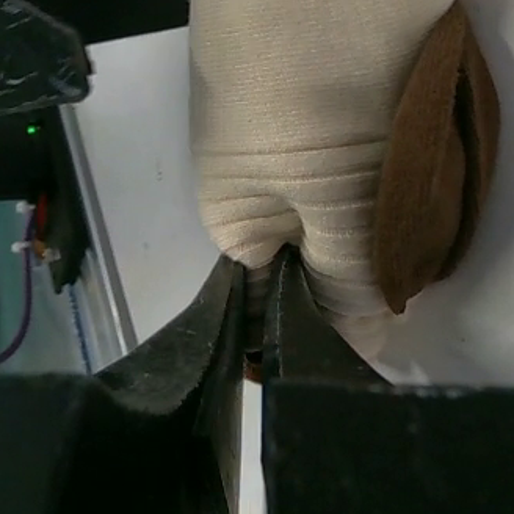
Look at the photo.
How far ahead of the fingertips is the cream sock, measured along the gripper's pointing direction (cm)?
1.6
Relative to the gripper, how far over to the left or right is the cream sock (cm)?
right 1.0
